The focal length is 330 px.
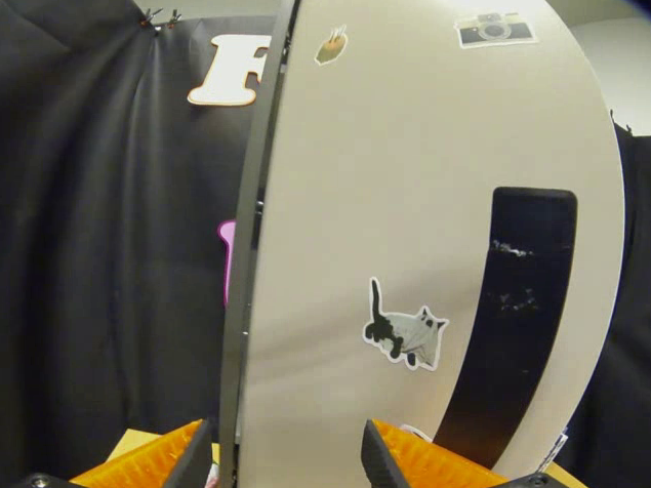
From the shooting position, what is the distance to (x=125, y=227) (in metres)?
0.545

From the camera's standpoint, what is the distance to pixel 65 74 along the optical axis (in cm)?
37.8

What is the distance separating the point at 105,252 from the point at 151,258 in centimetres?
9.7

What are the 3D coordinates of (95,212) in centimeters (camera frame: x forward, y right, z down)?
(51.8, -43.7, -8.4)

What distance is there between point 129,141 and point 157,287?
1.145 feet

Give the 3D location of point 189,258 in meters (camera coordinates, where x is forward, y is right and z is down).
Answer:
(0.601, -0.266, 0.029)

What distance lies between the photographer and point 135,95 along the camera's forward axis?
1.863 feet

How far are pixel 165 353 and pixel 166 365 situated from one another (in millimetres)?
34

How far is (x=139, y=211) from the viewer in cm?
55.8

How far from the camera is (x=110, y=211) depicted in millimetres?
537

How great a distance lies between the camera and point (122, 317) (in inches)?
21.03

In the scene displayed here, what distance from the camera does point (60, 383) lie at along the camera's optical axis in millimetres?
417

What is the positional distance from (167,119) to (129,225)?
0.258 m

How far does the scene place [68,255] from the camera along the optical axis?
18.79 inches

